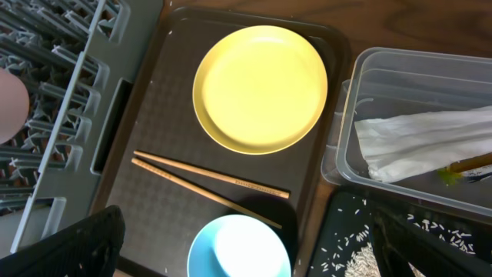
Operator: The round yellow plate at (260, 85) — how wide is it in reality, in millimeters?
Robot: It's about 188 millimeters across.
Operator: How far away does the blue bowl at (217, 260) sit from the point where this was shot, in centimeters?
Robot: 32.6 centimeters, roughly.
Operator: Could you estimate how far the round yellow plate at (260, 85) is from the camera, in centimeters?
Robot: Around 36.1 centimeters.
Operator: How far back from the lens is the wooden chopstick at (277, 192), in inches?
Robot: About 13.0 inches.
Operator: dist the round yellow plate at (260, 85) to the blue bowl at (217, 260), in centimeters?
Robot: Around 24.5 centimeters, point to point.
